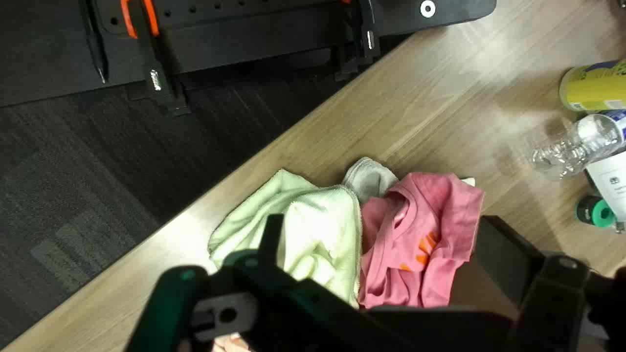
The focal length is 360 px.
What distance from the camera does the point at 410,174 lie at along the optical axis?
1.592ft

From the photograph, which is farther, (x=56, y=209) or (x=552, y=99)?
(x=56, y=209)

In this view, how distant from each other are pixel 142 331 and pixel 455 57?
532 millimetres

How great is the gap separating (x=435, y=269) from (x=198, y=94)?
0.919 metres

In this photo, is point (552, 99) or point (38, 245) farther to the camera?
point (38, 245)

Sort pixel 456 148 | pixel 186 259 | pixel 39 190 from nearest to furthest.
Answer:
pixel 186 259 < pixel 456 148 < pixel 39 190

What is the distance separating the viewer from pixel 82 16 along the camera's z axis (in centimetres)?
35.9

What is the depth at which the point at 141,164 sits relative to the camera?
1.101 meters

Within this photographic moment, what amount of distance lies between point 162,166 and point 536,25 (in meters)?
1.010

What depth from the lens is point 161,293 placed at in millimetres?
100

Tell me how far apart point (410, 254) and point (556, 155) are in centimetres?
31.0

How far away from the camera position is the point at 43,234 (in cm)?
107.0

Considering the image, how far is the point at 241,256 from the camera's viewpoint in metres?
0.118

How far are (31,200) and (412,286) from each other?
1.137m

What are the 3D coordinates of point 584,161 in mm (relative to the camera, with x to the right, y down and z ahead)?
(395, -25, 525)

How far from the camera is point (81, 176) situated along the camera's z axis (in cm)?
107.0

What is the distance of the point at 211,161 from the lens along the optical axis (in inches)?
45.19

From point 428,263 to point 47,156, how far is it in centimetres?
111.0

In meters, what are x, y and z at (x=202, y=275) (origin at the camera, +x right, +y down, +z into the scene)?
(-0.034, 0.030, 0.108)

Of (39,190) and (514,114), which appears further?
(39,190)

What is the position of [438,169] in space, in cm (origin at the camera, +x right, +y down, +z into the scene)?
(18.3, -1.3, 53.0)

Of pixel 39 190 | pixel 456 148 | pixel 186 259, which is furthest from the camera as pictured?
pixel 39 190

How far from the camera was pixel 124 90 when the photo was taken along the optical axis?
1059 millimetres
